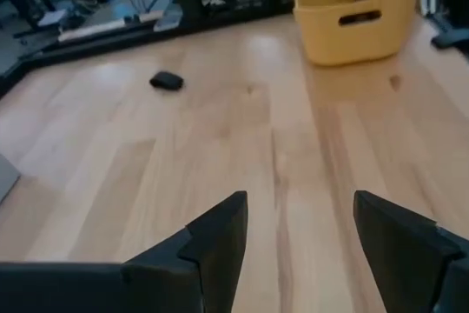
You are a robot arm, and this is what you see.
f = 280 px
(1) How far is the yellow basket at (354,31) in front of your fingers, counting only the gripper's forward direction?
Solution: 10.0 in
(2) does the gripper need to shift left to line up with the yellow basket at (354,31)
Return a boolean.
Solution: false
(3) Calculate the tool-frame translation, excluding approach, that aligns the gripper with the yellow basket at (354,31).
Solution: right 3.2 in; up 3.3 in
